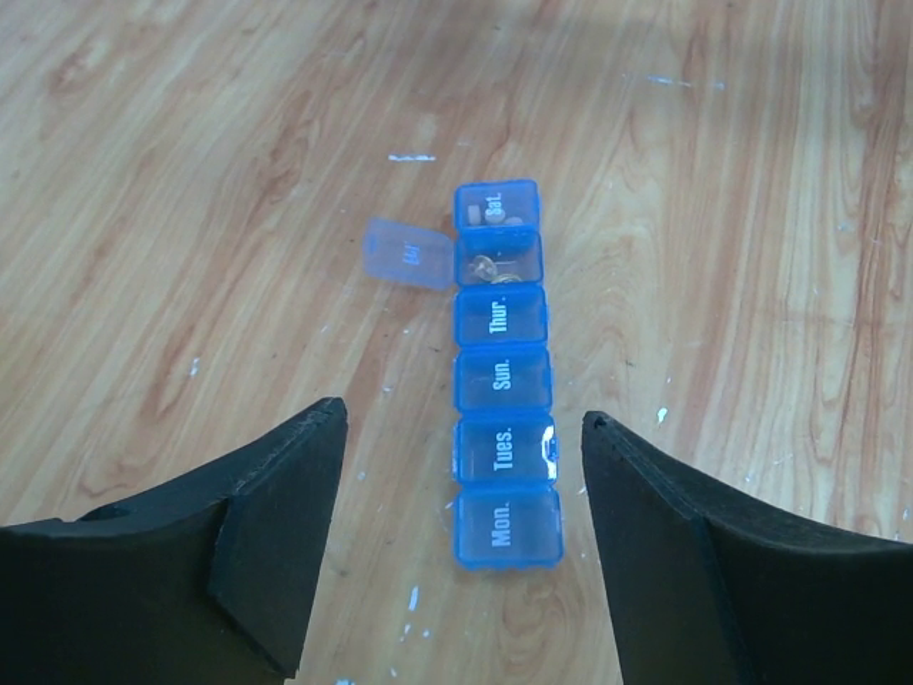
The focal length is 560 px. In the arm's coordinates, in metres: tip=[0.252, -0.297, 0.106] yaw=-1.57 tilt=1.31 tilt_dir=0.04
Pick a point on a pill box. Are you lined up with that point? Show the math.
Pill box: pixel (505, 528)
Spot straight below the gripper: (491, 471)
Gap right in the image: about 0.005 m
Gap up in the image: about -0.021 m
Image right, in the arm's axes = (cos(yaw), sin(yaw)) = (cos(-1.57), sin(-1.57)) = (0.001, -1.000)
Image up, in the arm's axes = (-sin(yaw), cos(yaw)) = (1.000, 0.001)
Move = gap right * image right + gap up * image up = 0.005 * (0.001, -1.000) + (-0.021) * (1.000, 0.001) = (-0.021, -0.005) m
Target = tip + move = (0.252, -0.297) + (-0.021, -0.005) = (0.231, -0.302) m
Length of the move = sqrt((-0.021)^2 + (-0.005)^2) = 0.022 m
Lined up (within 0.02 m)? 0.022 >= 0.02, so no
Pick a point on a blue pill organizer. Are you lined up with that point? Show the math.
Blue pill organizer: pixel (505, 443)
Spot straight below the gripper: (491, 471)
Gap right in the image: about 0.005 m
Gap up in the image: about 0.011 m
Image right, in the arm's axes = (cos(yaw), sin(yaw)) = (cos(-1.57), sin(-1.57)) = (0.001, -1.000)
Image up, in the arm's axes = (-sin(yaw), cos(yaw)) = (1.000, 0.001)
Move = gap right * image right + gap up * image up = 0.005 * (0.001, -1.000) + 0.011 * (1.000, 0.001) = (0.011, -0.005) m
Target = tip + move = (0.252, -0.297) + (0.011, -0.005) = (0.263, -0.302) m
Length of the move = sqrt(0.011^2 + (-0.005)^2) = 0.012 m
Lined up (within 0.02 m)? 0.012 < 0.02, so yes
